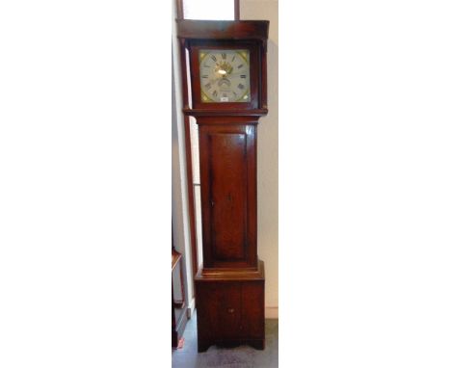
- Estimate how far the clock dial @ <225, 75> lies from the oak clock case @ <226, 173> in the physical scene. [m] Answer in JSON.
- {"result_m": 0.57}
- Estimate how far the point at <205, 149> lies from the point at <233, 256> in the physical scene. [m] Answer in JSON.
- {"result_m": 0.70}
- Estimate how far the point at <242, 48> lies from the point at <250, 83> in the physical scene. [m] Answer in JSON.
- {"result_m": 0.19}
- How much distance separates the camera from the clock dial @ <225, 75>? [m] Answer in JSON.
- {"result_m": 1.59}
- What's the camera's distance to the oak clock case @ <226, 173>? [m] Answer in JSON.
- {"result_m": 1.67}
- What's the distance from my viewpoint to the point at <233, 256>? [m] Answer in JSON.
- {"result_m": 1.75}
